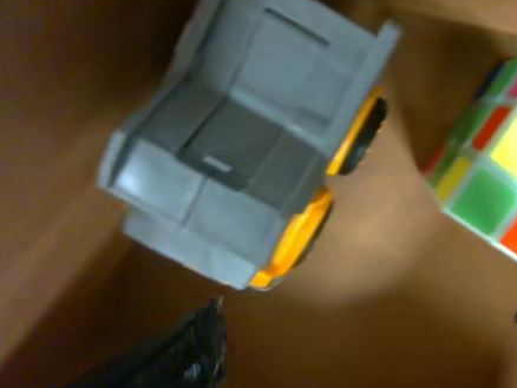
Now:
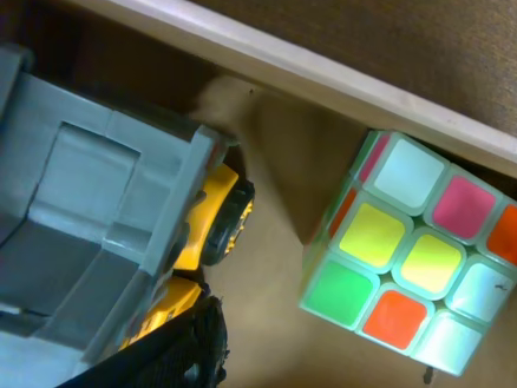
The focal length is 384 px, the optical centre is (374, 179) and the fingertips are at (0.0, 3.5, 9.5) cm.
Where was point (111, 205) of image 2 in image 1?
[298, 91]
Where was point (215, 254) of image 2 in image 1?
[352, 163]
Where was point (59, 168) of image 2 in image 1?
[259, 51]
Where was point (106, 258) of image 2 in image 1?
[289, 140]
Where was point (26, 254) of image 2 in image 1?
[229, 125]
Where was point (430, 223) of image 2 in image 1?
out of view
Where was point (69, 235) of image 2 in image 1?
[259, 115]
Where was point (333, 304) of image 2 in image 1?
[476, 212]
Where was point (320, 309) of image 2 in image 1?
[463, 215]
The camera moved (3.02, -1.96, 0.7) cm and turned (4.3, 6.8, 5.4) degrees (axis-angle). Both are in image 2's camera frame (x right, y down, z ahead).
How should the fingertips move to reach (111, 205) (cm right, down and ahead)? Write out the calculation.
Same point in image 1: (298, 91)
Lens distortion: small
With the camera's turn undone = (298, 91) rotated by (-4.3, -6.8, -5.4) degrees = (244, 128)
Parallax in x = 244 - 111 = 133 px
Pixels from centre = 244 - 374 = -130 px
Depth = (focal length * move right - pixels from centre * move ahead) / parallax = (384 * 3.02 - (-130) * 0.7) / 133 = (1159.68 - (-91)) / 133 = 1250.68 / 133 = 9.4 cm
Right of the camera = (x - centre x) * depth / focal length = (111 - 374) * 9.4 / 384 = -6.4 cm
Down from the camera = (y - centre y) * depth / focal length = (205 - 179) * 9.4 / 384 = 0.6 cm
From the fingertips = (right, down, depth) - fingertips = (-6.4, 0.6, 9.4) - (0.0, 3.5, 9.5) = (-6.4, -2.9, -0.1) cm
Would closing now pinch that exact spot? no
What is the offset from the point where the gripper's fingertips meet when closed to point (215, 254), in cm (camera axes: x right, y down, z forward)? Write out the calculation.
Same point in image 1: (352, 163)
Lens distortion: small
With the camera's turn undone = (352, 163) rotated by (-4.3, -6.8, -5.4) degrees = (306, 196)
Parallax in x = 306 - 215 = 91 px
Pixels from centre = 306 - 374 = -68 px
Depth = (focal length * move right - pixels from centre * move ahead) / parallax = (384 * 3.02 - (-68) * 0.7) / 91 = (1159.68 - (-47.6)) / 91 = 1207.28 / 91 = 13.3 cm
Right of the camera = (x - centre x) * depth / focal length = (215 - 374) * 13.3 / 384 = -5.5 cm
Down from the camera = (y - centre y) * depth / focal length = (254 - 179) * 13.3 / 384 = 2.6 cm
From the fingertips = (right, down, depth) - fingertips = (-5.5, 2.6, 13.3) - (0.0, 3.5, 9.5) = (-5.5, -0.9, 3.8) cm
Would closing now pinch that exact spot? no
